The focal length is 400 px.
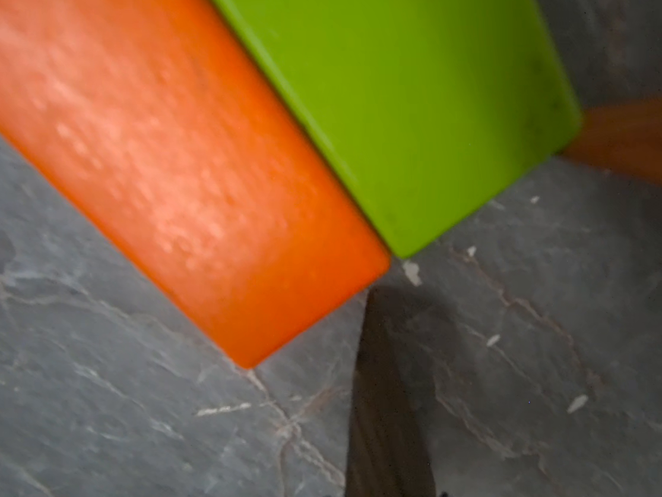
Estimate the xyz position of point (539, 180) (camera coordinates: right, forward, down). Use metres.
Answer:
(0.042, 0.076, -0.013)

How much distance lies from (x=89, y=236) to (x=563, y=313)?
10.3 centimetres

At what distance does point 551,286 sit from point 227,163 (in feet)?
0.234

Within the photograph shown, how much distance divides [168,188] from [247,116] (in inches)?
0.54

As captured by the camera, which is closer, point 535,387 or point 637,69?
point 637,69

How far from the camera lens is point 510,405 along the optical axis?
0.096 m

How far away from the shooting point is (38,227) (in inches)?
3.58

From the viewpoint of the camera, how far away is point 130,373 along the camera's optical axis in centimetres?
10.2

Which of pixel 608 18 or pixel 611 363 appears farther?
pixel 611 363

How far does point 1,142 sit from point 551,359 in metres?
0.121

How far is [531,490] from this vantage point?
10.6 cm

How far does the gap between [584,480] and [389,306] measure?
0.082 metres

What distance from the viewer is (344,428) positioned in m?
0.103

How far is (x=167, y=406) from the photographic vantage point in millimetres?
105

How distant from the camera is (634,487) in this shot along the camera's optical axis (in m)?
0.102

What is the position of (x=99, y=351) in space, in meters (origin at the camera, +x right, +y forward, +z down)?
(-0.052, 0.101, 0.023)

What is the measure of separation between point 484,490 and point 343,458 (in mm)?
44

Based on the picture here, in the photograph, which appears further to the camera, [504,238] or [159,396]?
[159,396]

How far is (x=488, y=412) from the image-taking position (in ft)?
0.318

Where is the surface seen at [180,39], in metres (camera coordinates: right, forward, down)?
(-0.016, 0.051, -0.021)

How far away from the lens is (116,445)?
11.1 centimetres
